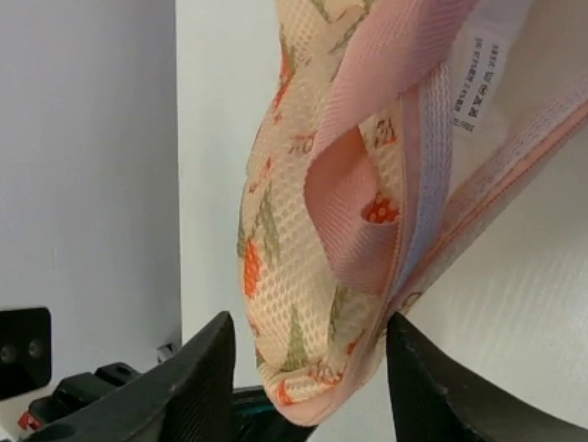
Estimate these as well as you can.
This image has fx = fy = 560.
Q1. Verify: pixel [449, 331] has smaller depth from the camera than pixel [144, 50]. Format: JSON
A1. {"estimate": true}

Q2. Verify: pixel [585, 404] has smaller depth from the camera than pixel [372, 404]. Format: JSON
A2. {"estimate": true}

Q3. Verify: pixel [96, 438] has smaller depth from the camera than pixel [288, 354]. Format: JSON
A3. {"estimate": true}

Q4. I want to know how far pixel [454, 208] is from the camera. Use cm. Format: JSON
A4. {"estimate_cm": 13.6}

